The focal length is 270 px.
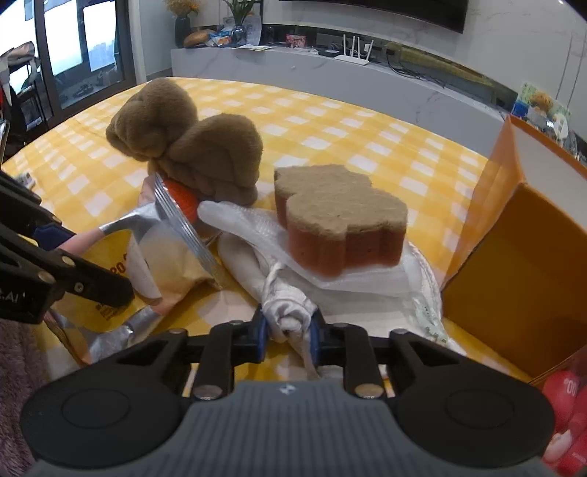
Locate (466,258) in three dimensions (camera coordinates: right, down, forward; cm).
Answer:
(11.0, 0.6, 14.8)

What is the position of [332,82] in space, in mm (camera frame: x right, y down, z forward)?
(256, -1017, 1456)

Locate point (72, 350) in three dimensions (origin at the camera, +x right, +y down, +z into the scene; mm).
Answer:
(-123, 57, 111)

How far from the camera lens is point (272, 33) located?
1.63 metres

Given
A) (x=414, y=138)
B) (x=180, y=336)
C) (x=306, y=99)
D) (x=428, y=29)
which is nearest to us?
(x=180, y=336)

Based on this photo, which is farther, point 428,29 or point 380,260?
point 428,29

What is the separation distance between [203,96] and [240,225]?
0.41 meters

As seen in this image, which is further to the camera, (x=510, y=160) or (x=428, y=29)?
(x=428, y=29)

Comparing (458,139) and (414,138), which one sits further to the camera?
(458,139)

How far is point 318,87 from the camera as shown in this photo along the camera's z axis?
1532mm

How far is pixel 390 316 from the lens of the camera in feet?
0.53

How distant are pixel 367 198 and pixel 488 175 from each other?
0.16m

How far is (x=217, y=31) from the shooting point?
172.7cm

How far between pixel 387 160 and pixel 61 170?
0.44m

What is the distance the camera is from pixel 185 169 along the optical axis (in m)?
0.17

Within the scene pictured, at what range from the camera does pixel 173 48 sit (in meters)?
1.86

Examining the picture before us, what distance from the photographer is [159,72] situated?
2.07 metres

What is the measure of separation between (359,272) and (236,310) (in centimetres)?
8.0

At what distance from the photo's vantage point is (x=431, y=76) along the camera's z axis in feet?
4.32

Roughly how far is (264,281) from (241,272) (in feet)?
0.10

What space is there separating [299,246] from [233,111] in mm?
325

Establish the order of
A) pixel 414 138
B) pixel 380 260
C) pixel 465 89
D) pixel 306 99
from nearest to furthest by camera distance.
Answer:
pixel 380 260 < pixel 414 138 < pixel 306 99 < pixel 465 89

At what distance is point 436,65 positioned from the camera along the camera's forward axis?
1243 millimetres
